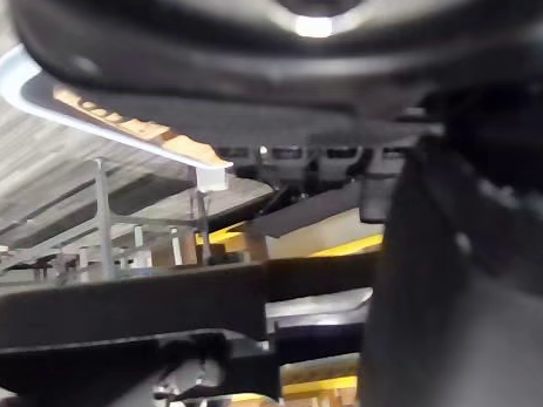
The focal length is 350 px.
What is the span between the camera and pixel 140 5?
4.5 centimetres

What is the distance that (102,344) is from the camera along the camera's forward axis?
0.160 m

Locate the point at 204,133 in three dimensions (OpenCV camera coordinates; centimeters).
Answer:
(-1.3, -1.4, 7.0)

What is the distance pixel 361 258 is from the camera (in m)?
0.169

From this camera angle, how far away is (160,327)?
0.527 ft

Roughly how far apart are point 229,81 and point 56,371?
0.172m

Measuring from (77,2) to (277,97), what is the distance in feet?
0.088

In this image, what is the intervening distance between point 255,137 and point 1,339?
0.169 metres

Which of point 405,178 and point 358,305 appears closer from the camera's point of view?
point 405,178

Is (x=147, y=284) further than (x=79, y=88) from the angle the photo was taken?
Yes

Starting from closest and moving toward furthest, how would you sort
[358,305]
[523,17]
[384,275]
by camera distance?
[523,17]
[384,275]
[358,305]

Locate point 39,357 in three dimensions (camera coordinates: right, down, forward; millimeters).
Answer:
(-104, 69, 166)

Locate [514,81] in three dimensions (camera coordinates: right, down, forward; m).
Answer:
(0.033, -0.017, 0.045)

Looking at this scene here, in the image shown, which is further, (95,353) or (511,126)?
(95,353)

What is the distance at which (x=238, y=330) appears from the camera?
0.156 metres

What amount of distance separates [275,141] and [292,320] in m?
0.112

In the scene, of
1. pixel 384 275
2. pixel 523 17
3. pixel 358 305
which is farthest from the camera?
pixel 358 305

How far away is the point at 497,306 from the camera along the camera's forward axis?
3.8 centimetres

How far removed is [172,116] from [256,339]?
0.394 feet

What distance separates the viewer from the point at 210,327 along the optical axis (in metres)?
0.157

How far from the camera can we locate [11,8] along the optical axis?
51mm

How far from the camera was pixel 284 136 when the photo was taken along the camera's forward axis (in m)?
0.068
